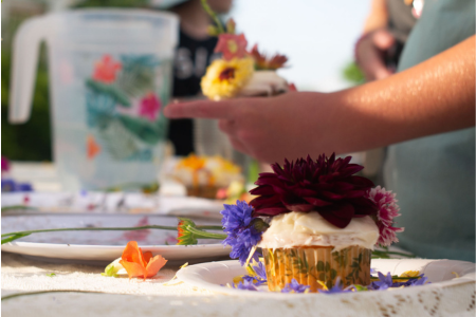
<question>Could a parallel gripper set to 40 centimeters close around the plastic pitcher?</question>
<answer>yes</answer>
<question>Which of the plastic pitcher or the dark red dahlia flower at (314, 189) is the shorter distance from the camera?</question>
<answer>That would be the dark red dahlia flower.</answer>
<question>Work out how long the cupcake wrapper at (316, 266) is.</question>
<answer>around 6 centimeters</answer>
<question>How long is the dark red dahlia flower at (314, 189) in reality?</question>
<answer>Around 8 centimeters, longest side.</answer>
